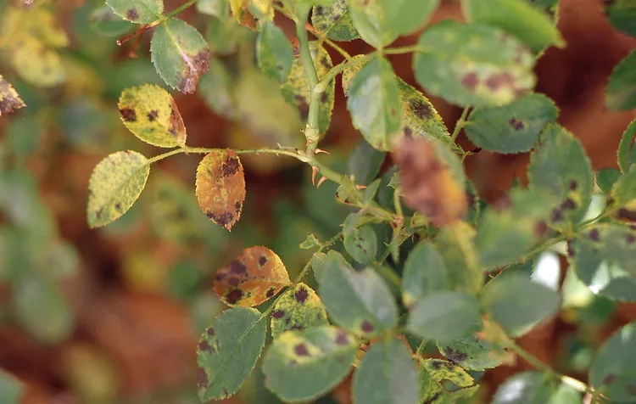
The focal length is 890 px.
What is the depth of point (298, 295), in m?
0.288
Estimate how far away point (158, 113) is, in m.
0.299
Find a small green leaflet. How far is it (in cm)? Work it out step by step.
Pixel: (472, 64)
Edge pixels: (415, 54), (533, 75)
Span in the image = √((533 − 415)² + (75 − 54)²) = 120 px
Real span ≈ 3.1 cm
Distance = focal length × real span ÷ span in the image = 890 × 3.1 ÷ 120 = 23.0 cm
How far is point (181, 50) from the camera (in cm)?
30.1
